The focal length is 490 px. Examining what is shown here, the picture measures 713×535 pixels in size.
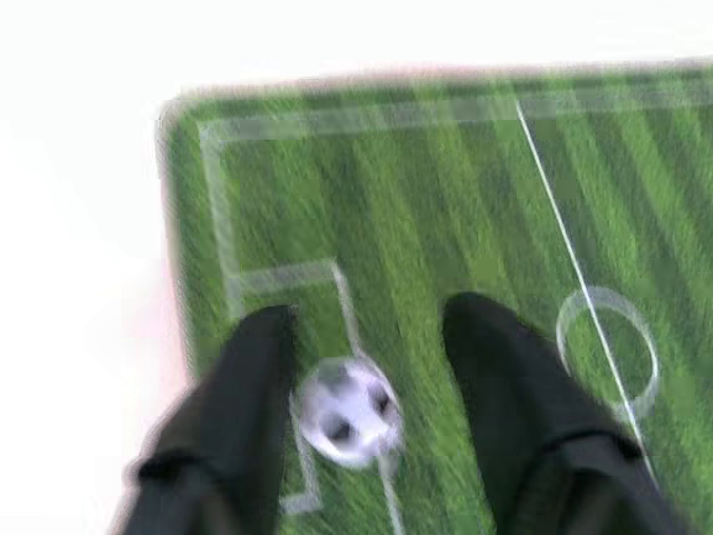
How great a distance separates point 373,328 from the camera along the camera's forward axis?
14.4 centimetres

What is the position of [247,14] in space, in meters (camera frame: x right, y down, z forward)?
(-0.040, -0.094, 0.181)

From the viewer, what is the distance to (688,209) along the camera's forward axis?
0.594 feet

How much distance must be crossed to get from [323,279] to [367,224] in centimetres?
2.5

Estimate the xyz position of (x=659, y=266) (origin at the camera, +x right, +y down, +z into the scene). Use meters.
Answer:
(0.106, 0.000, 0.171)

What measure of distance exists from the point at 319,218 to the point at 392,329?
0.134 ft

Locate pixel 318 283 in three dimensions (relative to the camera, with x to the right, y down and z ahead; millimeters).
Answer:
(-11, 5, 143)

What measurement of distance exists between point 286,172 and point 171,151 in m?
0.035

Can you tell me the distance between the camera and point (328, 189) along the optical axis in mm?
156

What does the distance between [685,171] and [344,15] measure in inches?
5.65

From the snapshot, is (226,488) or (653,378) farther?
(653,378)

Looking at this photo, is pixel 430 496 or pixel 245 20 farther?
pixel 245 20

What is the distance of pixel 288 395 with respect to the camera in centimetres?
8.7

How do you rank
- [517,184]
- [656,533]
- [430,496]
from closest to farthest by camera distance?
1. [656,533]
2. [430,496]
3. [517,184]

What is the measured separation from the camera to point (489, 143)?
0.175m

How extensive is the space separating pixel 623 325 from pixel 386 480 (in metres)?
0.094

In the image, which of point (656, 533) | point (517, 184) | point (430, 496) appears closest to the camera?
point (656, 533)

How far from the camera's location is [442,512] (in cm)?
12.8

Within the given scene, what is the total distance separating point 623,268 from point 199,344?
0.461 ft

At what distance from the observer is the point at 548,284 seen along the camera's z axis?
0.161 m

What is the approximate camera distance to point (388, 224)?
158mm

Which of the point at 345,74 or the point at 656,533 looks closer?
the point at 656,533

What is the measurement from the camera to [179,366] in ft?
0.423
